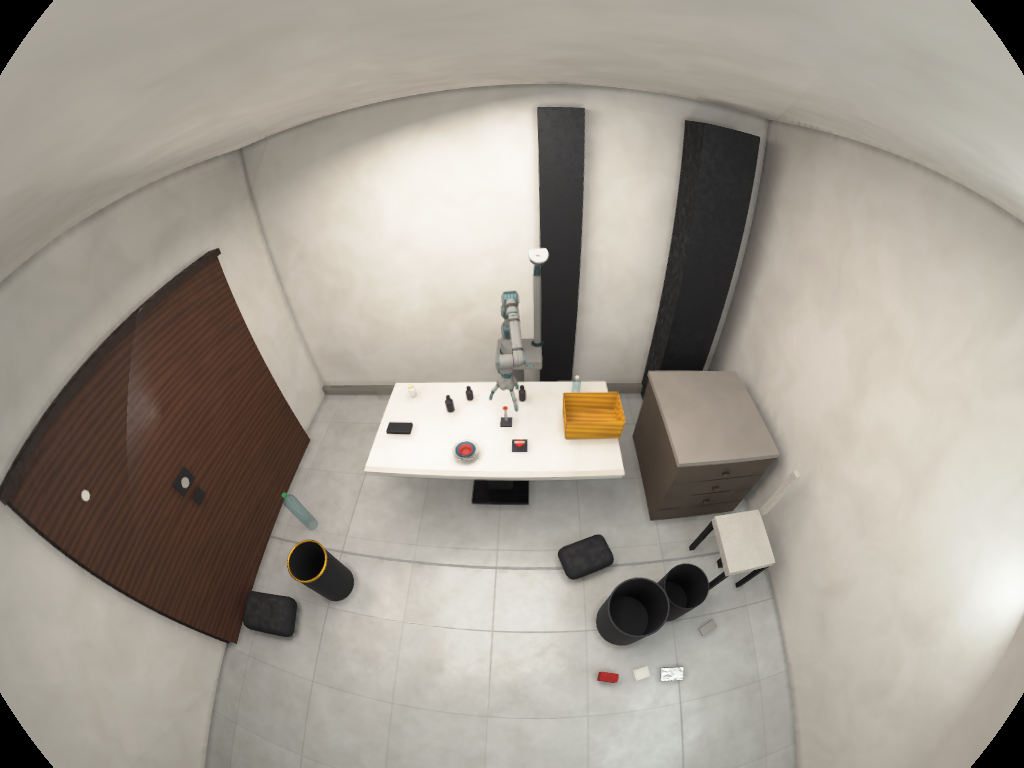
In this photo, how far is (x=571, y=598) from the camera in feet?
6.86

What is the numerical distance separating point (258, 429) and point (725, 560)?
11.426 ft

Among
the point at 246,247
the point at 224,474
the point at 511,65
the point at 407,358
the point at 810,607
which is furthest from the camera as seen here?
the point at 407,358

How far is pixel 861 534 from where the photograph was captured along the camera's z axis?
116.5cm

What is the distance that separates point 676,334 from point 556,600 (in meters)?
2.18

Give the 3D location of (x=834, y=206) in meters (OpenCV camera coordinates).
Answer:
(1.882, -1.036, 1.316)

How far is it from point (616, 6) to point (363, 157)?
2.35 metres

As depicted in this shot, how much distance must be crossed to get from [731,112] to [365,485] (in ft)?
13.48

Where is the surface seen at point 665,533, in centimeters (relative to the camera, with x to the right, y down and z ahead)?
(115.2, 112.2, 238.0)

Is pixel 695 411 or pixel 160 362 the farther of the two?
pixel 695 411

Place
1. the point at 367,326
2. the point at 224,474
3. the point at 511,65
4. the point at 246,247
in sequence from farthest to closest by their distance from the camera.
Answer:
1. the point at 367,326
2. the point at 246,247
3. the point at 224,474
4. the point at 511,65

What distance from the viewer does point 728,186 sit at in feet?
6.00

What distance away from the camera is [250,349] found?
2.33m

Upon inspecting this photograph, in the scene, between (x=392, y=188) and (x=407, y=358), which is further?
(x=407, y=358)

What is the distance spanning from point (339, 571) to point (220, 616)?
110.3 centimetres

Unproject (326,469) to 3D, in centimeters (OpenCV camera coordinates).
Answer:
(-169.7, 78.2, 293.7)

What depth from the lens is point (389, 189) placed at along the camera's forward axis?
227.6 centimetres

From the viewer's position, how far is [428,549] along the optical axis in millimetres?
2398

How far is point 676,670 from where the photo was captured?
159.9 cm

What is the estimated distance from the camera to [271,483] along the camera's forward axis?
2522 millimetres

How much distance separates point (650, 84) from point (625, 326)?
2.01m

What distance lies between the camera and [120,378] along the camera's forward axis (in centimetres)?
112.5

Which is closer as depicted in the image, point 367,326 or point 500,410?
point 500,410
